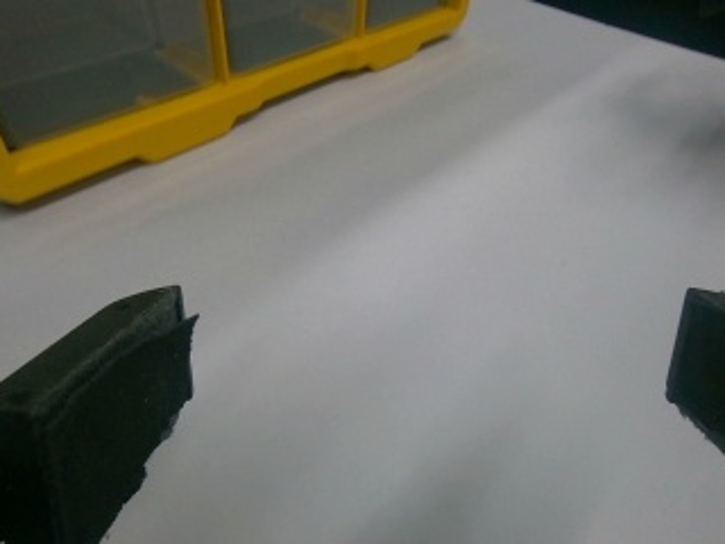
the spot at column 329, row 350-the spot at column 91, row 434 closer to camera	spot at column 91, row 434
the spot at column 137, row 250 depth from viewpoint (centimetres)	22.8
the spot at column 334, row 268 z-depth (centimetres)	23.0
the spot at column 137, row 250 distance from the spot at column 560, row 153 (centimetres)	26.1
the spot at column 105, row 241-to-spot at column 560, row 153 depth gap (centimetres)	8.8
the spot at column 80, row 141 camera distance (centimetres)	24.2
